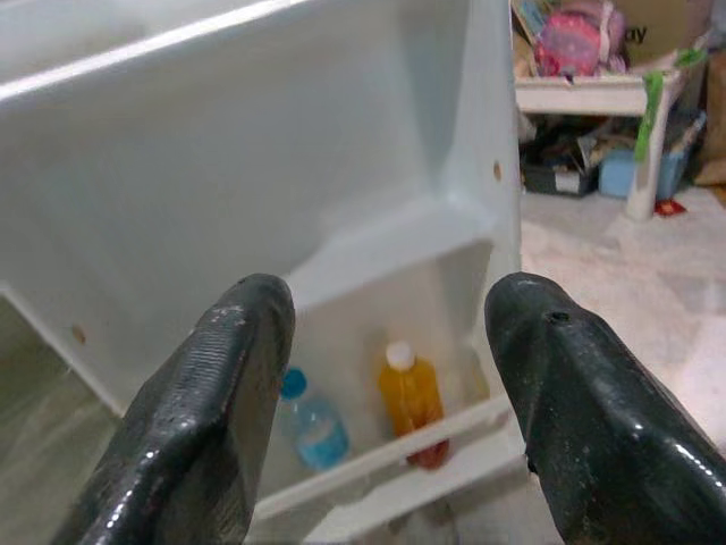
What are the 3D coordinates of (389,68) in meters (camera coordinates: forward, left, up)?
(0.356, -0.020, 0.158)

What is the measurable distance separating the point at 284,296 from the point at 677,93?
1376mm

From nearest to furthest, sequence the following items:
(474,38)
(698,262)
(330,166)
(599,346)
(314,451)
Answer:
(599,346) < (474,38) < (330,166) < (314,451) < (698,262)

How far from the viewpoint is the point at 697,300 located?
40.48 inches

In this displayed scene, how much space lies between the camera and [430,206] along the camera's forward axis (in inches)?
16.94

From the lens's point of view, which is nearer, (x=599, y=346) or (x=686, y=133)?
(x=599, y=346)

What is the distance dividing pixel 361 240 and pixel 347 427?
0.253 metres

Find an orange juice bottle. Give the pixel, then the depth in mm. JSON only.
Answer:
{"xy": [410, 397], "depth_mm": 521}

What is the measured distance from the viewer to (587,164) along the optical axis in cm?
136.5

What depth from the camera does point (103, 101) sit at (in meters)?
0.272

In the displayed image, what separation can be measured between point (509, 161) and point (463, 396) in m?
0.353

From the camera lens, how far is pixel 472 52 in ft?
1.044

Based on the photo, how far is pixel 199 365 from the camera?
0.064 metres

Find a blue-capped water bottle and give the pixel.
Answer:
[313, 425]

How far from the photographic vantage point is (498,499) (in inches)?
31.70

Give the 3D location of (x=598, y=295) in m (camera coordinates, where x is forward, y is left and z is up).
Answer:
(1.110, -0.568, -0.056)

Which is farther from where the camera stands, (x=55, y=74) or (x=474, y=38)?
(x=474, y=38)

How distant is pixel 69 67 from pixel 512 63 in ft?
0.882

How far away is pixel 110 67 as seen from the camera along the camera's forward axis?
250 mm
